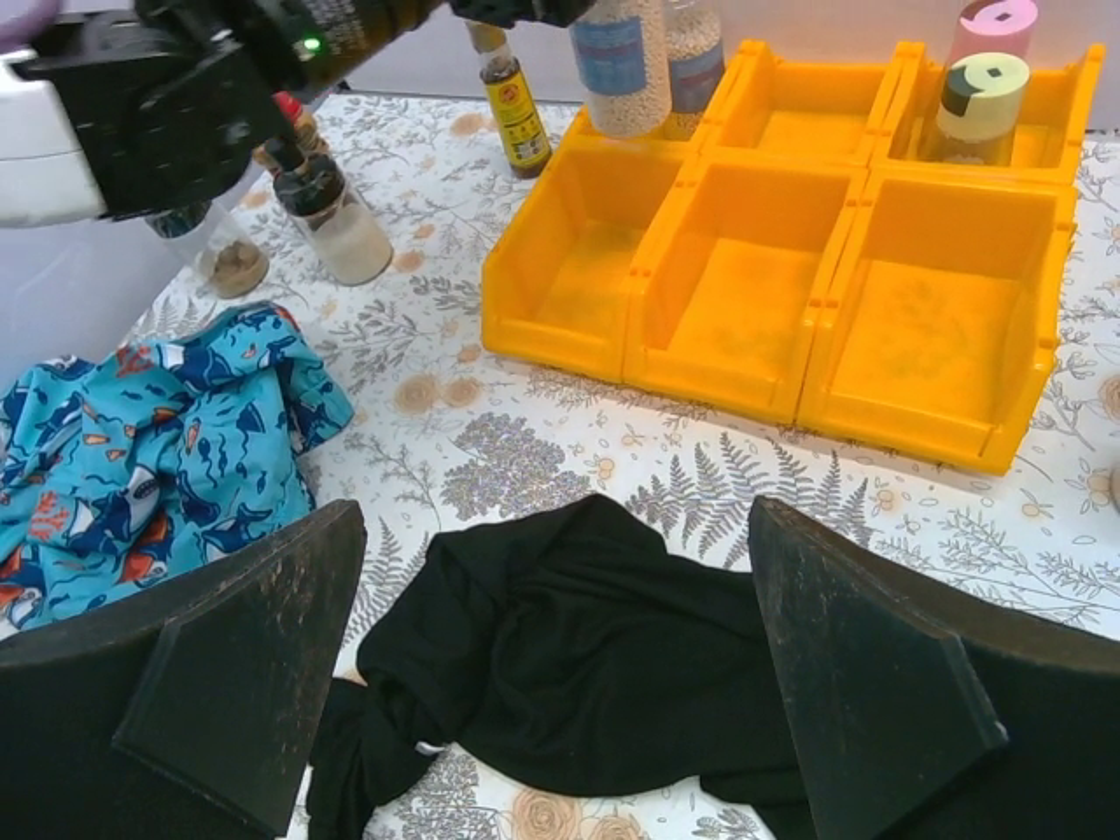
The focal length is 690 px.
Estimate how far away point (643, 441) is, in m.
0.491
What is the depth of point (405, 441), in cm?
54.6
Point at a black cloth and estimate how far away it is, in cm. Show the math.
Position in the image: (588, 660)
Opposite edges: (539, 514), (555, 792)
Size in the image = √((555 − 539)² + (792 − 514)²) = 278 px
Physical size ≈ 15.9 cm
Distance from the camera = focal length × physical size / size in the image = 690 × 15.9 / 278 = 39.5 cm
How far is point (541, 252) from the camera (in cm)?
56.0
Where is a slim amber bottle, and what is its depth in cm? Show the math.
Position in the image: (522, 132)
Opposite edges: (490, 104), (530, 91)
Size in the image = √((530 − 490)² + (104 − 91)²) = 42 px
Physical size ≈ 3.7 cm
Distance from the camera = focal length × physical size / size in the image = 690 × 3.7 / 42 = 60.8 cm
